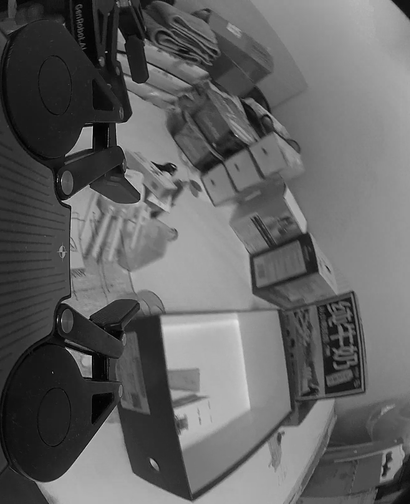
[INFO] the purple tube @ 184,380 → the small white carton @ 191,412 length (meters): 0.057
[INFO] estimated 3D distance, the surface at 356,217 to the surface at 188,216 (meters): 0.996
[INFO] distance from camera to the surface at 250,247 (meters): 0.699
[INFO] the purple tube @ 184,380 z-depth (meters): 0.348
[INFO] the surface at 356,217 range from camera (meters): 1.014
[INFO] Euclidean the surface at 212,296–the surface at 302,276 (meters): 0.244
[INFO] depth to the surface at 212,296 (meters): 0.510
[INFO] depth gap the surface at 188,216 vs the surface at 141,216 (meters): 0.170
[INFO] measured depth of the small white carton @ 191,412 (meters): 0.307
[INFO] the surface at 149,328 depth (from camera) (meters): 0.241
